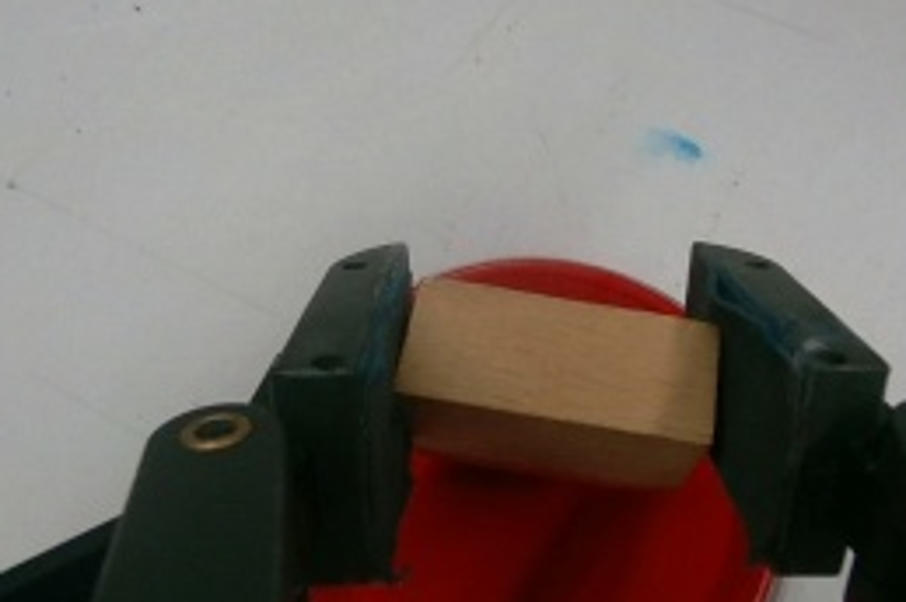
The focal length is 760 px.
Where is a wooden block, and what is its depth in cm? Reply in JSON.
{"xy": [557, 386], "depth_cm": 8.8}
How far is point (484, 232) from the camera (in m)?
0.150
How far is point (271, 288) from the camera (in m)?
0.145
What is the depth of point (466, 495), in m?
0.115
